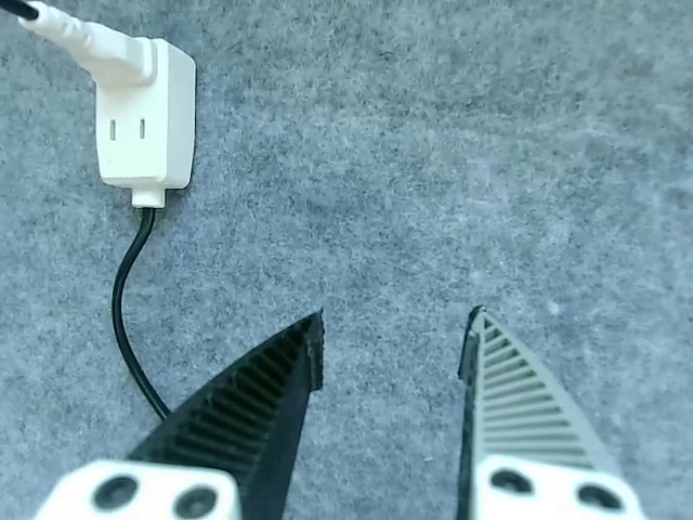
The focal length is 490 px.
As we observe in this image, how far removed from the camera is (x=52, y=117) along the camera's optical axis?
0.20 meters

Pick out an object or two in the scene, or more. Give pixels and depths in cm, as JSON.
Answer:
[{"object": "outlet socket", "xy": [146, 119], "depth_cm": 16.7}]

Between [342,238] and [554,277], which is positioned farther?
[342,238]

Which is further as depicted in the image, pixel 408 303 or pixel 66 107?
pixel 66 107

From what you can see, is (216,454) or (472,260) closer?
(216,454)

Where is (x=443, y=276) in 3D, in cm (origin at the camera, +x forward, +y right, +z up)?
(15.8, 3.2, -0.5)

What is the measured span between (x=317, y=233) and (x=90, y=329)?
10.6 cm

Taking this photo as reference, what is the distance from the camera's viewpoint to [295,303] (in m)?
0.17

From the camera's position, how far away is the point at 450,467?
0.517 ft

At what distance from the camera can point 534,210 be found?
150 millimetres

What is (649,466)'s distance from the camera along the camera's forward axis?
5.52 inches

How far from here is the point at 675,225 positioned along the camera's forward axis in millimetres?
139

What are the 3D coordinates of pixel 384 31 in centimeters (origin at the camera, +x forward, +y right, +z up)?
(16.3, 1.3, 7.6)

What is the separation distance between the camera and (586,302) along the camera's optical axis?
5.72 inches

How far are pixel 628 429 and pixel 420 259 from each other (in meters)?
0.08

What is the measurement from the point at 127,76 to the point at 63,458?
157 millimetres

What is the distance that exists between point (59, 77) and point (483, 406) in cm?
20.9

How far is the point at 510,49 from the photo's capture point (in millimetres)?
152
